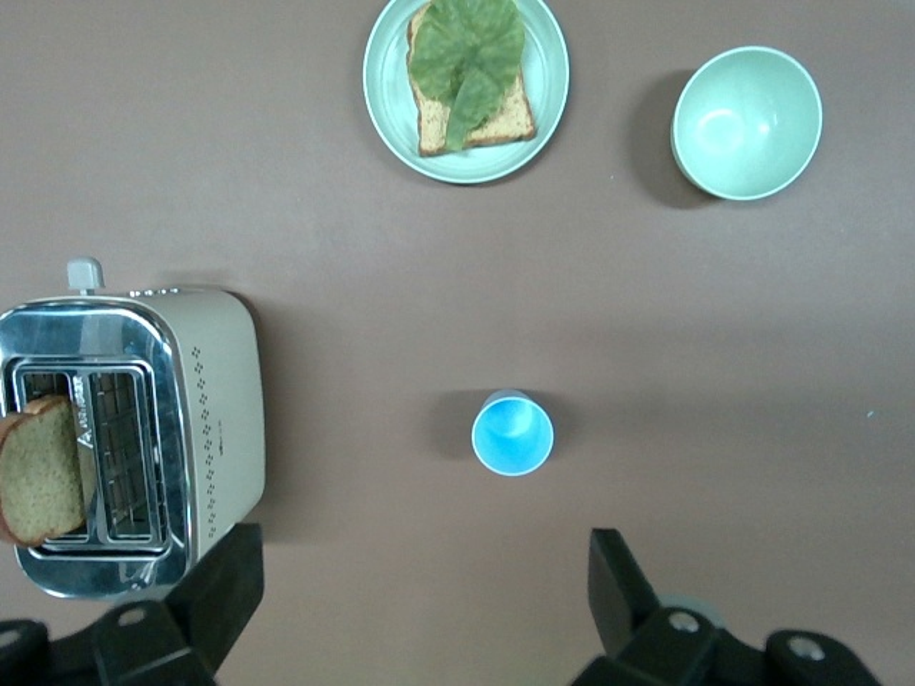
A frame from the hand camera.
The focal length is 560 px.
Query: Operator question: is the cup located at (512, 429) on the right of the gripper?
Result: Yes
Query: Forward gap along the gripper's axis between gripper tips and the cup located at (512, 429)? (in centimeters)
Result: 42.7
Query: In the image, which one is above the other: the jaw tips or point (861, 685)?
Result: The jaw tips
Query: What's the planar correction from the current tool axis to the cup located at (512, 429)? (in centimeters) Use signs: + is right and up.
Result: (6.4, -6.1)
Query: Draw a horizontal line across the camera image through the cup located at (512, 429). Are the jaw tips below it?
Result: Yes
